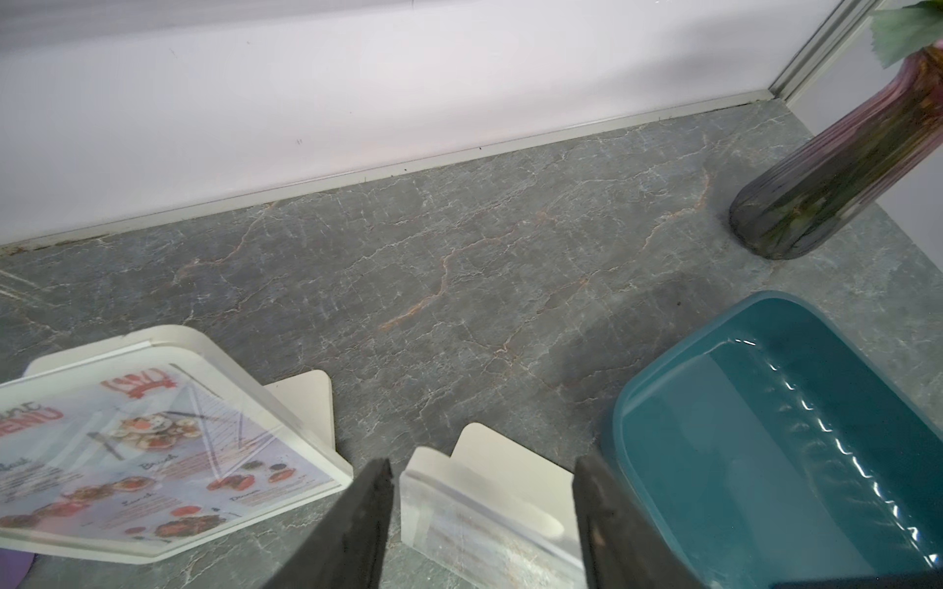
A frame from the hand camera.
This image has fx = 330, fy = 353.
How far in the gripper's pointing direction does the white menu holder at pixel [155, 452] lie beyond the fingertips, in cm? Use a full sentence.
Along the gripper's pointing direction, the white menu holder at pixel [155, 452] lies ahead of the fingertips by 5.6 cm.

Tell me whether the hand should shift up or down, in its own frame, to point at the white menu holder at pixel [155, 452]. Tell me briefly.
It's down.

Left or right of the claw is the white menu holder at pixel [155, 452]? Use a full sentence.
With respect to the fingers, the white menu holder at pixel [155, 452] is located on the left.

